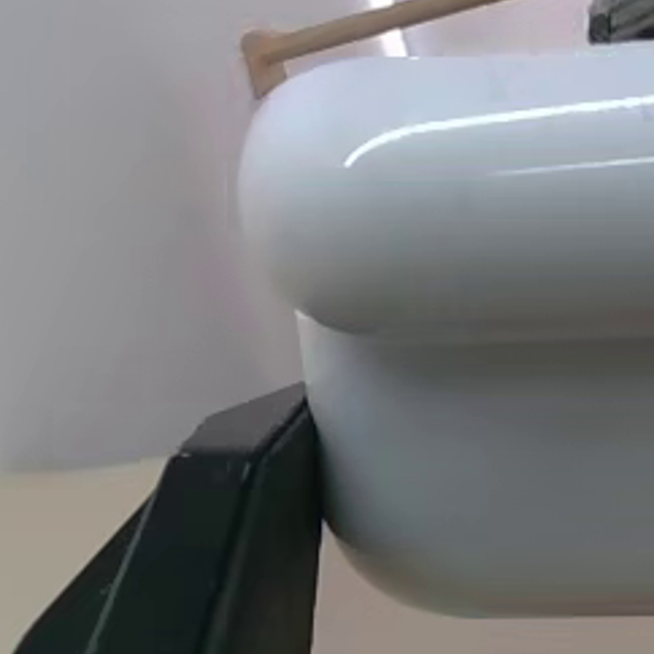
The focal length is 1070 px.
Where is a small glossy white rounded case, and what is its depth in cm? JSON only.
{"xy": [582, 320], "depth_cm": 7.9}
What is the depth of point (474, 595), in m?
0.095
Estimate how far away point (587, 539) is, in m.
0.091
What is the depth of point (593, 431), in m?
0.088
